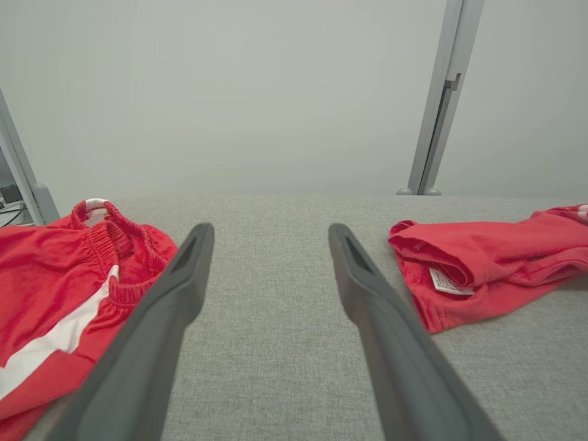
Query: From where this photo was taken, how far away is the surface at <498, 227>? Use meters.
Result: Around 0.288 m.
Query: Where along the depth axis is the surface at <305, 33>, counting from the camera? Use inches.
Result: Around 22.9 in.
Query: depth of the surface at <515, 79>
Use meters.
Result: Around 0.616 m.
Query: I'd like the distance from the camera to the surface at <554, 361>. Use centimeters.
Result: Around 21.4 cm.
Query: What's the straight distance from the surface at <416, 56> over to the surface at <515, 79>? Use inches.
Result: Around 8.5 in.
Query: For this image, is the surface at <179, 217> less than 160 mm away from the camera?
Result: No.
